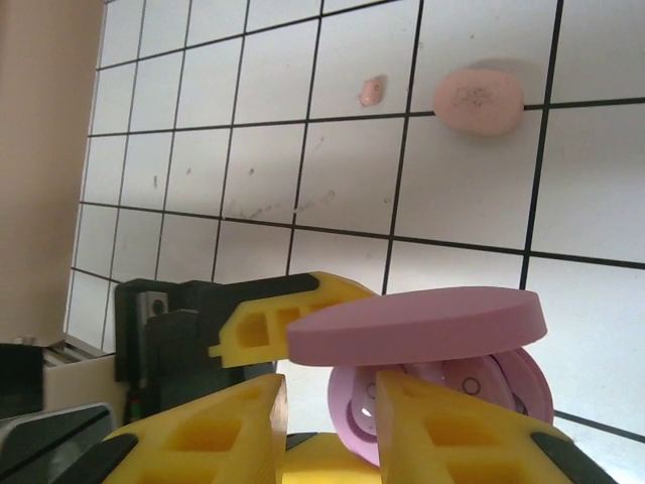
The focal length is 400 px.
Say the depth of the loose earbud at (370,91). ~0.329 meters
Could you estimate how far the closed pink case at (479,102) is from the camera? ~0.265 meters
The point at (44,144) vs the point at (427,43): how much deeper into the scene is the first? ~0.292 meters
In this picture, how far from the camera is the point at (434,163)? ~0.306 meters
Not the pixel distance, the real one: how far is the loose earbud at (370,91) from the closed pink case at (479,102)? ~0.097 meters
